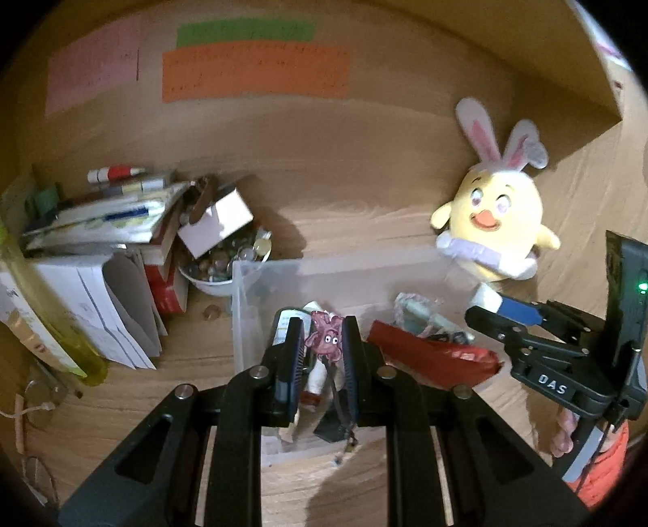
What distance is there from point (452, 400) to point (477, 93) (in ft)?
1.37

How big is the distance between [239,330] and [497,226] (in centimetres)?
33.2

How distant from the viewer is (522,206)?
25.6 centimetres

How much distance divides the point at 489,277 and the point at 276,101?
0.36m

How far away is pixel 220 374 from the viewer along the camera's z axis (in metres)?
0.21

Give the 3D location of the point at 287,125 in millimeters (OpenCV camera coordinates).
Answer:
(-41, -155, 249)

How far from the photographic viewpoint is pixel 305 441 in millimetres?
166

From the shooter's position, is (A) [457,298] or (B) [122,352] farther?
(A) [457,298]

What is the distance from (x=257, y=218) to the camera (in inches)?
12.30

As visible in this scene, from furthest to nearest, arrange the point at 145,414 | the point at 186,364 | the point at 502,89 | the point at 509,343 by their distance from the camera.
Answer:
1. the point at 502,89
2. the point at 186,364
3. the point at 145,414
4. the point at 509,343

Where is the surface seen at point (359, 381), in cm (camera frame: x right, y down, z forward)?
(1.2, 4.0, 7.7)

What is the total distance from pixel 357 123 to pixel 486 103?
0.24m

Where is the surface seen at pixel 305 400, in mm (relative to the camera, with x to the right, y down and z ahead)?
(-15, 111, 180)

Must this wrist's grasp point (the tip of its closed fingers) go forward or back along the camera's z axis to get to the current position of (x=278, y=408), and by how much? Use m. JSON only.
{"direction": "back", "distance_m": 0.063}

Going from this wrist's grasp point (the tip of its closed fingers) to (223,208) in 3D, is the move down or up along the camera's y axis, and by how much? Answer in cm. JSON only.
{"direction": "up", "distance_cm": 8.6}

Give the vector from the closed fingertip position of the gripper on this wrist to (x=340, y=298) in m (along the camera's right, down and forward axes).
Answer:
(0.018, 0.005, 0.143)

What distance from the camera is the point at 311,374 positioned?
196 mm

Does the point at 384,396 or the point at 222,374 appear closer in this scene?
the point at 384,396

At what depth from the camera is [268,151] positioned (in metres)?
0.26

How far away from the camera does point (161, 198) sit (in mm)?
166

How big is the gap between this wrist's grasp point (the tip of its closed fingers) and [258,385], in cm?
6.3

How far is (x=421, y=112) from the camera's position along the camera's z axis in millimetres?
277

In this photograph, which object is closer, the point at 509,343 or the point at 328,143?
the point at 509,343

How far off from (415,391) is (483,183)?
337 millimetres

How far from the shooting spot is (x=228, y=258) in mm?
238

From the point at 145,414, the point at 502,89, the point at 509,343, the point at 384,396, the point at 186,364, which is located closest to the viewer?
the point at 384,396

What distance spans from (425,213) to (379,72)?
0.25 meters
